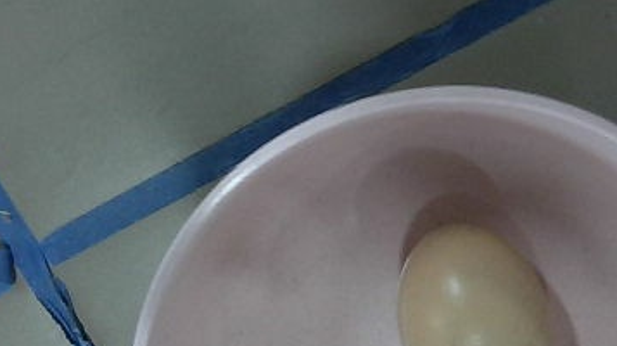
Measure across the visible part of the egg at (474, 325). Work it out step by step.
True span ≈ 3.9 cm
Edge pixels: (400, 325), (545, 325)
Apparent span = 545 - 400 = 145 px
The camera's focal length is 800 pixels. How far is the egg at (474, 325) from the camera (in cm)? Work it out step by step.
Distance from the camera = focal length × true span / apparent span = 800 × 3.9 / 145 = 21.5 cm
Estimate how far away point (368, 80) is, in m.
0.239
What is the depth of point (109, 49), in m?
0.238
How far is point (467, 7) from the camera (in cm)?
23.6
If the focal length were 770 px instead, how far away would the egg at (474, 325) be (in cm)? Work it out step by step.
Distance from the camera = focal length × true span / apparent span = 770 × 3.9 / 145 = 20.7 cm
